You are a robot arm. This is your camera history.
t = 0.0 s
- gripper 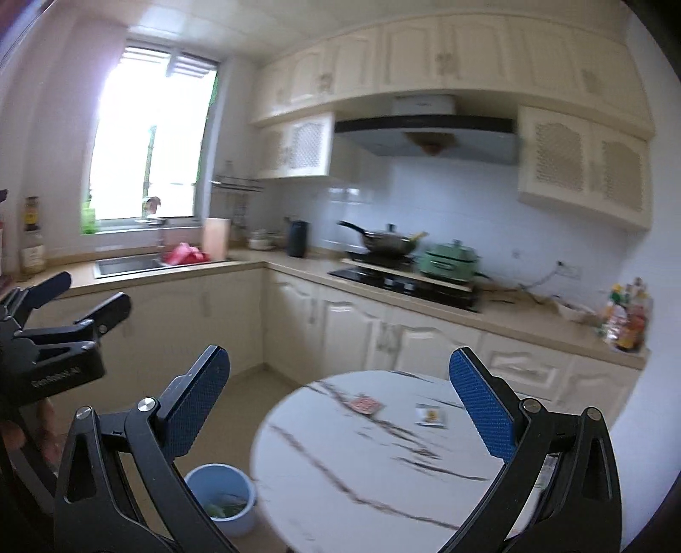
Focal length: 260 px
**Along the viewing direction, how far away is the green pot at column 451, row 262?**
That's 1004 mm.

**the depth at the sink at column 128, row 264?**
About 1048 mm from the camera.

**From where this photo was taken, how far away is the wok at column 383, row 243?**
1248 mm or so.

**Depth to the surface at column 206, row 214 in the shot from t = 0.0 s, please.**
I'd estimate 1624 mm.

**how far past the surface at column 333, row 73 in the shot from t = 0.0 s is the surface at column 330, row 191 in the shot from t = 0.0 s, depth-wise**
Something like 615 mm.

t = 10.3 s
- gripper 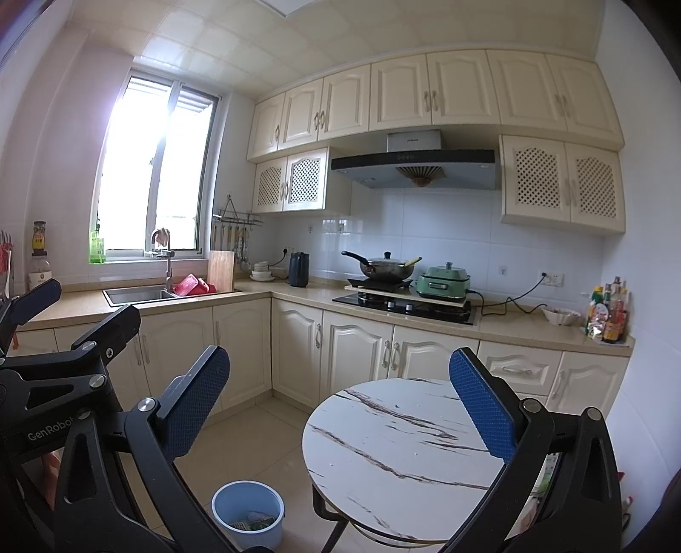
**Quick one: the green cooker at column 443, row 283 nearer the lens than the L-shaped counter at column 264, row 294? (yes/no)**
yes

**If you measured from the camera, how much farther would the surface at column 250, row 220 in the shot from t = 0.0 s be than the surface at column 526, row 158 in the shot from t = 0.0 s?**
My estimate is 1076 mm.

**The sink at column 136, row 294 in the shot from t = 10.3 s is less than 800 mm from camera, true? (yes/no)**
no

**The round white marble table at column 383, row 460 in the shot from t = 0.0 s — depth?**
It's roughly 370 mm from the lens.

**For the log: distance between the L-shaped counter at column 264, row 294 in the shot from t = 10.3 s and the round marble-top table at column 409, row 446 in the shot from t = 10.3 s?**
roughly 1263 mm

